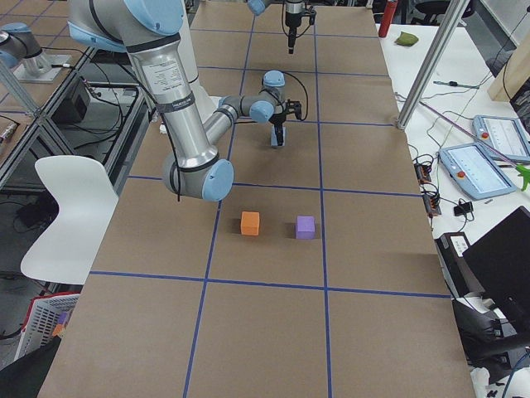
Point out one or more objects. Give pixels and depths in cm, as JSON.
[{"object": "black laptop", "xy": [500, 259], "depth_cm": 86.4}, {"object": "aluminium frame post", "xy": [433, 64], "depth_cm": 115.2}, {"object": "green cloth pouch", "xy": [405, 39], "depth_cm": 204.1}, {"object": "green handled reacher grabber", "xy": [524, 172], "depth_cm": 130.0}, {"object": "red bottle", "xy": [388, 15], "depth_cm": 198.7}, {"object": "small orange circuit board", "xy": [423, 172], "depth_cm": 137.5}]
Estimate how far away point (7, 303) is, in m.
1.68
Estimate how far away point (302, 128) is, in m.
1.44
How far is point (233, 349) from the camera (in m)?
0.90
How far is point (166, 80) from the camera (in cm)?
65.7
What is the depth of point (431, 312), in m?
0.96
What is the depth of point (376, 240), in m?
1.11
